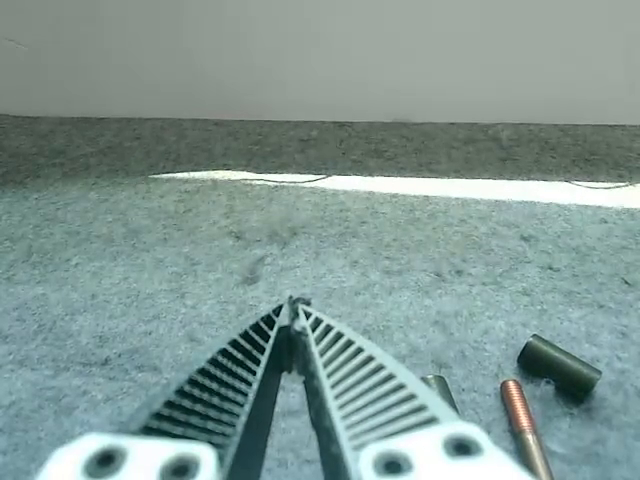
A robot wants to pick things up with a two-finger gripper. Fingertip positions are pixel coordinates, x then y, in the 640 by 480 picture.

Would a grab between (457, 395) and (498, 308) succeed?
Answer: No

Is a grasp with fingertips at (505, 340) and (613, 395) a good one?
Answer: Yes

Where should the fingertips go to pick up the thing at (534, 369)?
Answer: [[538, 397], [569, 350]]

